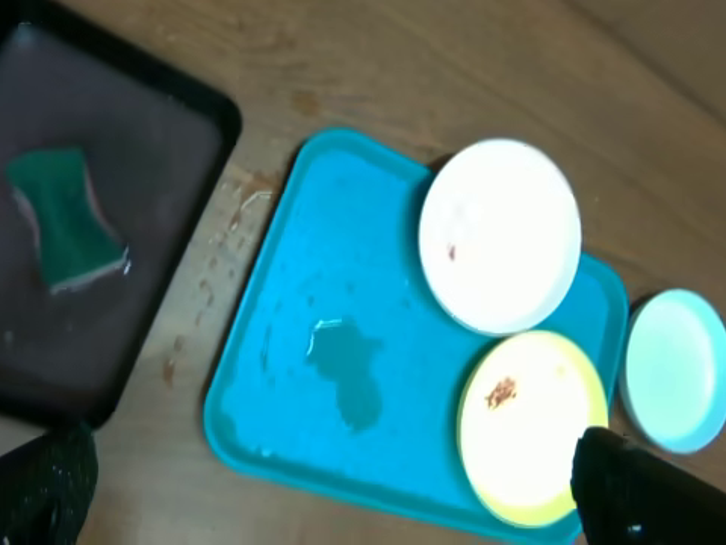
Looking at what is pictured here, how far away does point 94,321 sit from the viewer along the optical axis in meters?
0.35

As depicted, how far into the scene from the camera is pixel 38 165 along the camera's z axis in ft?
1.06

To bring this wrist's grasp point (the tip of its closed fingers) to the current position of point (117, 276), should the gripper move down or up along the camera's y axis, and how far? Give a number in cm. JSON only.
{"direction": "up", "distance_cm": 3.1}

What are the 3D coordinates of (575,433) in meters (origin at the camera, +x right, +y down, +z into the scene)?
(0.224, 0.171, 0.532)

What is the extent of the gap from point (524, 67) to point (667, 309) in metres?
0.33

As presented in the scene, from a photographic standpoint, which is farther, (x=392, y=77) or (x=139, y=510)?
(x=392, y=77)

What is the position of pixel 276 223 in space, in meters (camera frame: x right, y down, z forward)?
(-0.073, -0.041, 0.405)

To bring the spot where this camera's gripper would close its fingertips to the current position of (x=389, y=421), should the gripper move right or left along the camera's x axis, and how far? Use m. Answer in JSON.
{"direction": "right", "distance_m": 0.030}

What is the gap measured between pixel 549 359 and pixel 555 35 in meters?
0.37

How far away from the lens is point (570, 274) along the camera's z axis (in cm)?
51.4

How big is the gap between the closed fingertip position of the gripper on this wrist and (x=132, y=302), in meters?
0.32

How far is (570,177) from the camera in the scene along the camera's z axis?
0.57m

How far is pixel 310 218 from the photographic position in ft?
1.41

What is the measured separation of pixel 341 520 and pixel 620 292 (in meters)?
0.39

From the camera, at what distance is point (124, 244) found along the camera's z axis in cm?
36.4

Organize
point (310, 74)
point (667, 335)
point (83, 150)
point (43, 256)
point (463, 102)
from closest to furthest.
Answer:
point (43, 256), point (83, 150), point (310, 74), point (463, 102), point (667, 335)

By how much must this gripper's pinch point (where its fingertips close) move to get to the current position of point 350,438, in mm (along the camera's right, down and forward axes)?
(-5, 111, 334)

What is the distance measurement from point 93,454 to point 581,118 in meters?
0.61

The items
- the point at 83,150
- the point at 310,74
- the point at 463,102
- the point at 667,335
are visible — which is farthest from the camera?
the point at 667,335

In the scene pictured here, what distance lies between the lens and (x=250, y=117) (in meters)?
0.42

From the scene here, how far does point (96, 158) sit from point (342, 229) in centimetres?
20.6

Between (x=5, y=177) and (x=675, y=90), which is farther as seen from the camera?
(x=675, y=90)

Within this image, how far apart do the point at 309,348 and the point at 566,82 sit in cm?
42.8

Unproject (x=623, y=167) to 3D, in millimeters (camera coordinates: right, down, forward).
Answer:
(312, -126, 605)

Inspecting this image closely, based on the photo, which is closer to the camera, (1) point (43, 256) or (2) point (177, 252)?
(1) point (43, 256)

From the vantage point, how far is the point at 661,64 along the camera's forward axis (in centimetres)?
63.3

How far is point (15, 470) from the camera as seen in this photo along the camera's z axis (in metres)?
0.07
